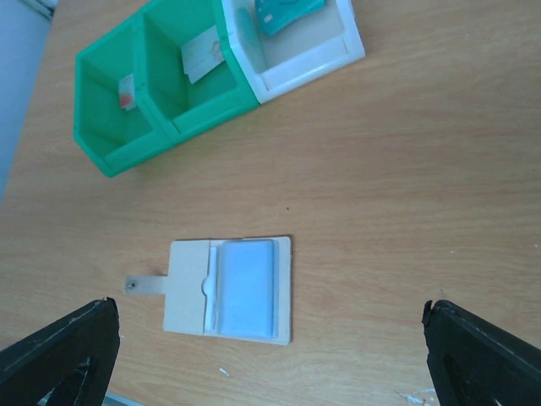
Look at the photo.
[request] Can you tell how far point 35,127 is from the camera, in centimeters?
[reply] Roughly 62.7 centimeters from the viewpoint.
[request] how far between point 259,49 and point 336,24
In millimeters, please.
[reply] ~92 millimeters
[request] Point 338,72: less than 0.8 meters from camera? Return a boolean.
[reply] True
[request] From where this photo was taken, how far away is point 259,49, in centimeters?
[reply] It's about 40.1 centimeters away.
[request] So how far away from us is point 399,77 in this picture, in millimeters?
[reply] It's about 335 millimeters away.
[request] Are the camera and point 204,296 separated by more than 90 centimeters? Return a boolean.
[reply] False
